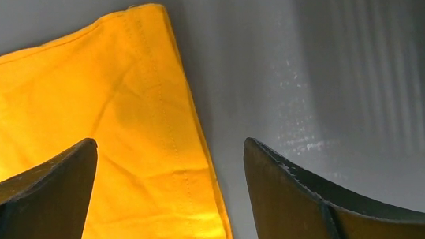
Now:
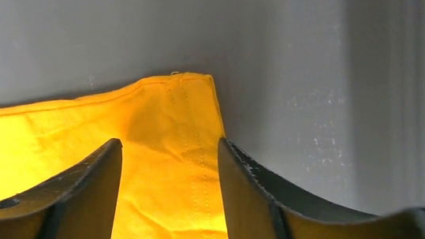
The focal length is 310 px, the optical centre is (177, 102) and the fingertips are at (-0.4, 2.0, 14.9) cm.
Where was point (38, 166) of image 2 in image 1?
[6, 126]
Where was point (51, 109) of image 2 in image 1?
[16, 59]
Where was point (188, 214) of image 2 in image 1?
[157, 156]
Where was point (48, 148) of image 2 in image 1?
[15, 104]
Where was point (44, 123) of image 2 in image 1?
[9, 76]
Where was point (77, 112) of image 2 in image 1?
[42, 58]
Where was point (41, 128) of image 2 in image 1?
[6, 82]
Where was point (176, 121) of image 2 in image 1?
[135, 57]
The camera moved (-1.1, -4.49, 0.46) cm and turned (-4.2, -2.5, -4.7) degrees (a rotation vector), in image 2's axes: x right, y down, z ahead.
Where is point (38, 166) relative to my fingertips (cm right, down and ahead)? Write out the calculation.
Match in image 1: (6, 126)
Lens distortion: small
Corrected for the turn = (6, 126) rotated by (4.2, 2.5, 4.7) degrees = (23, 90)
Shift in y = 90 - 166 = -76 px
Pixels from centre = 90 - 102 = -12 px
Depth = (focal length * move down - pixels from centre * move ahead) / shift = (310 * (-4.49) - (-12) * 0.46) / (-76) = (-1391.9 - (-5.52)) / (-76) = -1386.38 / (-76) = 18.2 cm
Right of the camera = (x - centre x) * depth / focal length = (38 - 177) * 18.2 / 310 = -8.2 cm
Down from the camera = (y - centre y) * depth / focal length = (166 - 102) * 18.2 / 310 = 3.8 cm
Offset = (right, down, depth) - fingertips = (-8.2, 3.8, 18.2) - (-0.4, 2.0, 14.9) = (-7.8, 1.8, 3.3) cm
Would closing now pinch that exact spot? no
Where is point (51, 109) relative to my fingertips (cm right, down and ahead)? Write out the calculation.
Match in image 1: (16, 59)
Lens distortion: small
Corrected for the turn = (16, 59) rotated by (4.2, 2.5, 4.7) degrees = (36, 24)
Shift in y = 24 - 109 = -85 px
Pixels from centre = 24 - 102 = -78 px
Depth = (focal length * move down - pixels from centre * move ahead) / shift = (310 * (-4.49) - (-78) * 0.46) / (-85) = (-1391.9 - (-35.88)) / (-85) = -1356.02 / (-85) = 16.0 cm
Right of the camera = (x - centre x) * depth / focal length = (51 - 177) * 16.0 / 310 = -6.5 cm
Down from the camera = (y - centre y) * depth / focal length = (109 - 102) * 16.0 / 310 = 0.4 cm
Offset = (right, down, depth) - fingertips = (-6.5, 0.4, 16.0) - (-0.4, 2.0, 14.9) = (-6.1, -1.6, 1.1) cm
Would closing now pinch that exact spot? no
